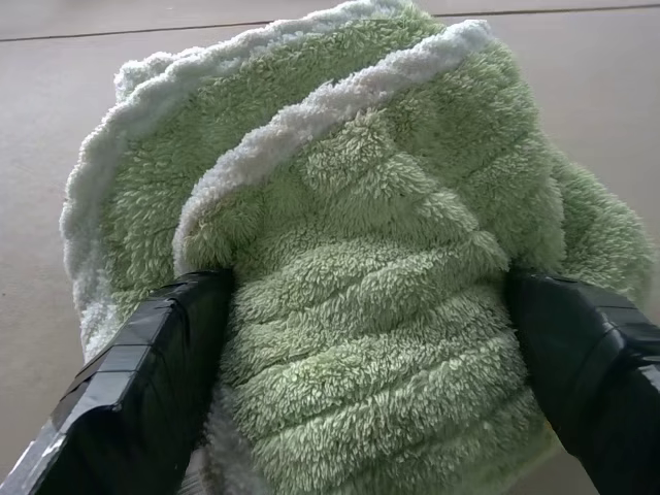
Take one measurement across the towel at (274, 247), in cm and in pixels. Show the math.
Physical span ≈ 13.6 cm
Edge pixels: (65, 247), (650, 247)
Span in the image = 650 − 65 = 585 px
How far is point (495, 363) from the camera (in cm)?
7.8
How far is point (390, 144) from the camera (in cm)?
8.8
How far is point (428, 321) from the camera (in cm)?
8.0
